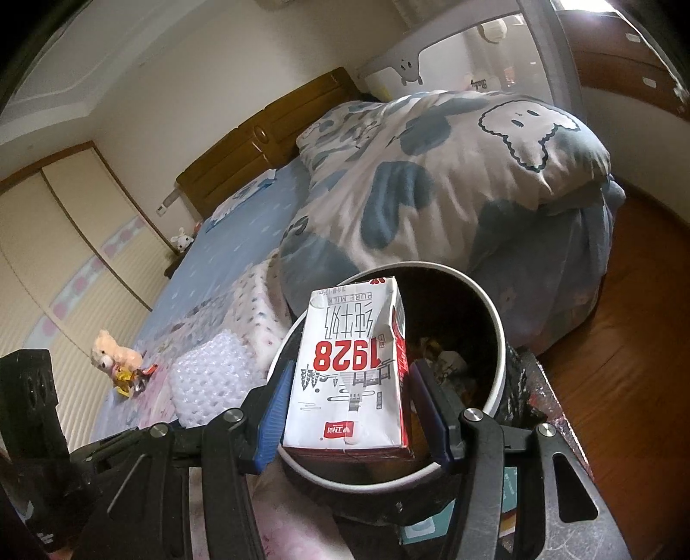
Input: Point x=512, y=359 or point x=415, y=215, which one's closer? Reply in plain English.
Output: Point x=415, y=215 and point x=512, y=359 differ in depth, and the closer of them is point x=512, y=359.
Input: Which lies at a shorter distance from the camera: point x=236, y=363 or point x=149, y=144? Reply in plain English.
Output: Of point x=236, y=363 and point x=149, y=144, the lower depth value goes to point x=236, y=363.
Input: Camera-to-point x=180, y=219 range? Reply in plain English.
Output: Along the camera's viewing axis, point x=180, y=219 is 7.2 ft out.
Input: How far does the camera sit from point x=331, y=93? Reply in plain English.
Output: Relative to the camera, point x=331, y=93 sits at a depth of 5.7 ft.
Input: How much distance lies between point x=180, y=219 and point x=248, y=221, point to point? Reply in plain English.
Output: A string stretched from point x=180, y=219 to point x=248, y=221 would measure 5.2 ft.
